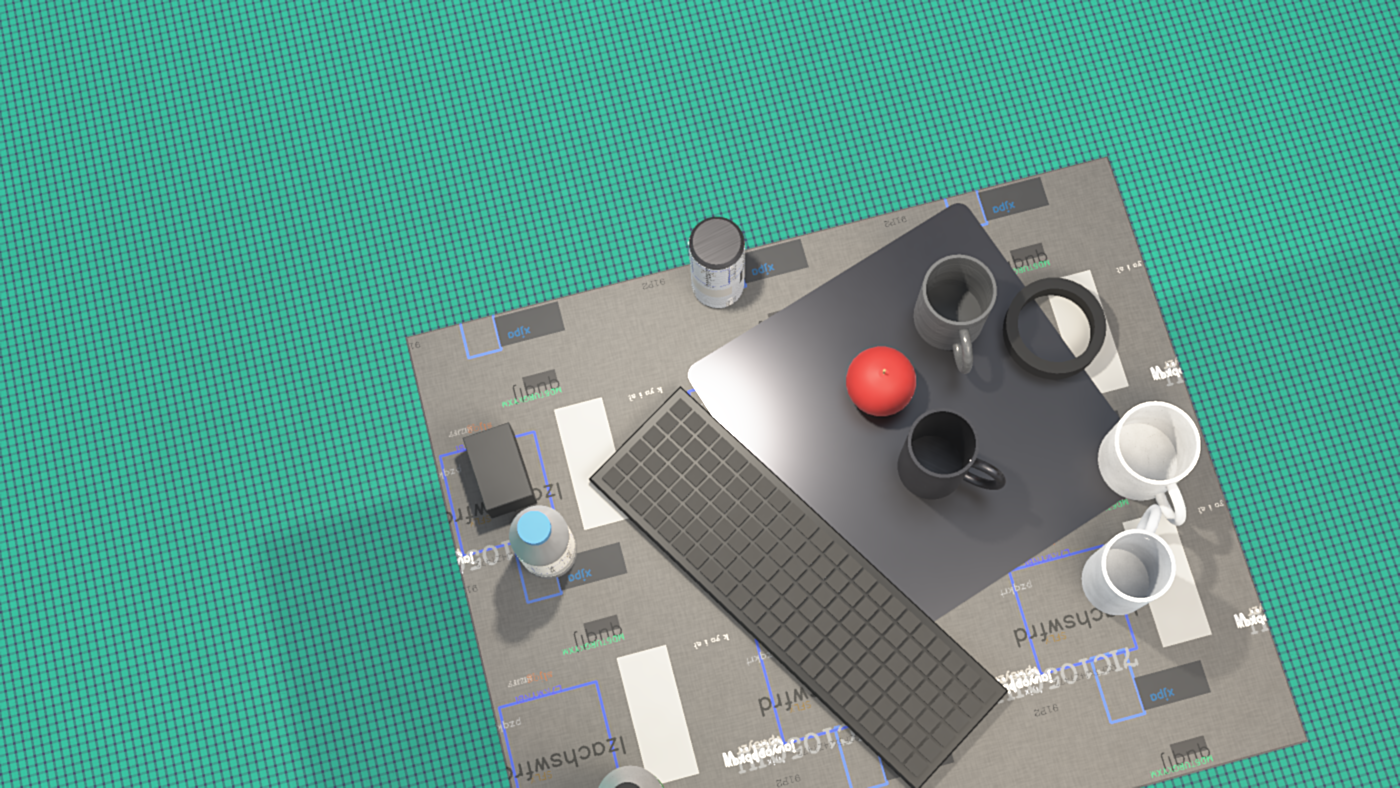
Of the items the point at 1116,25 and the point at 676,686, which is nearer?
the point at 676,686

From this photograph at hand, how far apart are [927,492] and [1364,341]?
1300 mm

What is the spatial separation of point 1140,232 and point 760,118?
62.0 centimetres

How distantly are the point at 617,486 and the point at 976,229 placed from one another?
0.45m

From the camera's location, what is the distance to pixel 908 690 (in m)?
1.71

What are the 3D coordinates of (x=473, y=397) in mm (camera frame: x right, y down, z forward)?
(-227, 4, 1803)

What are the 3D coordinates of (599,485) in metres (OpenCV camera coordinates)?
(-0.098, 0.090, 1.765)

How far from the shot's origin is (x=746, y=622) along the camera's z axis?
5.675 feet

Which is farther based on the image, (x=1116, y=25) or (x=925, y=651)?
(x=1116, y=25)

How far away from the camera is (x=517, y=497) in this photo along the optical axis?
1.73 metres

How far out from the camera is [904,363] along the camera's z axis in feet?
5.73

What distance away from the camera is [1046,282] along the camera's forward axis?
179.6 centimetres

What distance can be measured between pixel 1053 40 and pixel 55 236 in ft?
5.29

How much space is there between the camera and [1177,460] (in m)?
1.77

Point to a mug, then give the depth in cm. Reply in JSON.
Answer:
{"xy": [1151, 455], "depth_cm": 177.2}

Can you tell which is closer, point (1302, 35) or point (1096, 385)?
point (1096, 385)

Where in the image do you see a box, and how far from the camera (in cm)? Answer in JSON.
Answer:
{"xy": [499, 470], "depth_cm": 173.9}

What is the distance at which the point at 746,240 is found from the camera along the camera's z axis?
110.59 inches

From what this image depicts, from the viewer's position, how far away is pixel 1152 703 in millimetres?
1718
